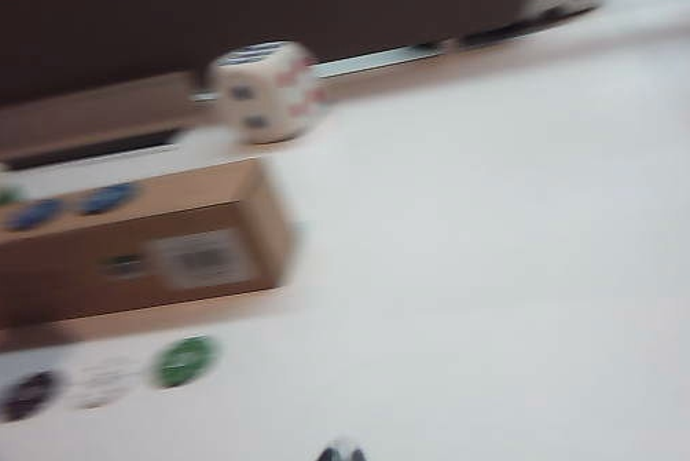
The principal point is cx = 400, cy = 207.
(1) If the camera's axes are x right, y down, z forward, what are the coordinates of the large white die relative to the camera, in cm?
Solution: (-13.0, -11.6, 60.3)
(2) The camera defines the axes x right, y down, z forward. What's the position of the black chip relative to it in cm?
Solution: (-22.6, 11.4, 37.9)
